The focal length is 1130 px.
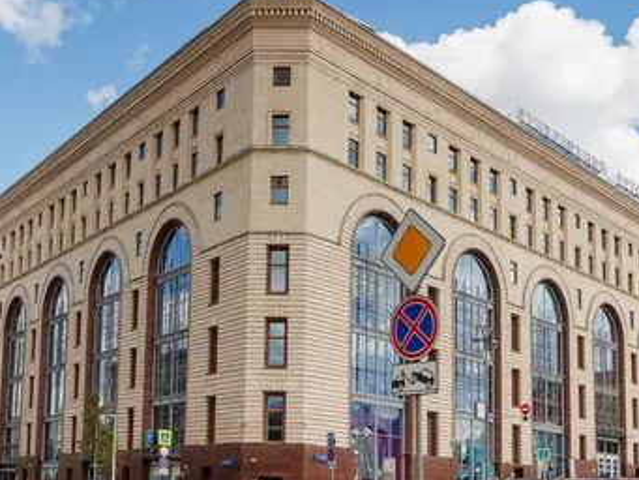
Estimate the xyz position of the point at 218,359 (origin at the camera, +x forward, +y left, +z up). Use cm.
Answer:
(5475, 489, -576)

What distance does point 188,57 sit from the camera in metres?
61.5

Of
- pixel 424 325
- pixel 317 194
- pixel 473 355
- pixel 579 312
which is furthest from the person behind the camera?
pixel 579 312

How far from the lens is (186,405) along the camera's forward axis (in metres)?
56.9

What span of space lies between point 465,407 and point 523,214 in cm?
1480

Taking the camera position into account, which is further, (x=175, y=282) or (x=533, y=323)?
(x=533, y=323)

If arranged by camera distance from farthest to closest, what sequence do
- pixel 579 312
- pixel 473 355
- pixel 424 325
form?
pixel 579 312
pixel 473 355
pixel 424 325

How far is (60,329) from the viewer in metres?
77.5

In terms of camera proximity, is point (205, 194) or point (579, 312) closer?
point (205, 194)

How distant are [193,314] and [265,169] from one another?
8.83 meters

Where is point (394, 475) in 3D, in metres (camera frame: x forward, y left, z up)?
(56.82, -3.78, -11.85)

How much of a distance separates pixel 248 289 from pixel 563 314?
31.3m

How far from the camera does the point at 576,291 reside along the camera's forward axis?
78637 millimetres

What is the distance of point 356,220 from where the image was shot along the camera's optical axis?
56.8 m

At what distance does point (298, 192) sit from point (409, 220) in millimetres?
43248

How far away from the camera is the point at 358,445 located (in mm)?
55196

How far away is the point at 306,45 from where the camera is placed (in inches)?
2172

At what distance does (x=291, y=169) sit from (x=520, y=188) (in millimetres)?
23244

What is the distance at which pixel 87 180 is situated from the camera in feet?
247

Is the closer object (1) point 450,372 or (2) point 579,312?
(1) point 450,372

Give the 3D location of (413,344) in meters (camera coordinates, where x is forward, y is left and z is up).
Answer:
(10.98, -0.91, -1.01)

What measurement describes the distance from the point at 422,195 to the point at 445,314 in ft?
21.8

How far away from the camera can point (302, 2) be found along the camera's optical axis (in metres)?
55.3
